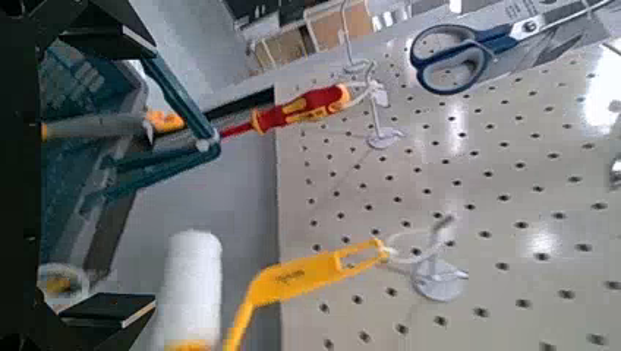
> What's the z-distance of the point at (262, 135) from the camera? In inches, please. Leave out the unit.
19.8
> Tell me whether the crate at (73, 88) is closer to the camera than the point at (421, 25).
yes
> Estimate the camera's range to the point at (308, 62). In inches, please. Leave out the unit.
22.8
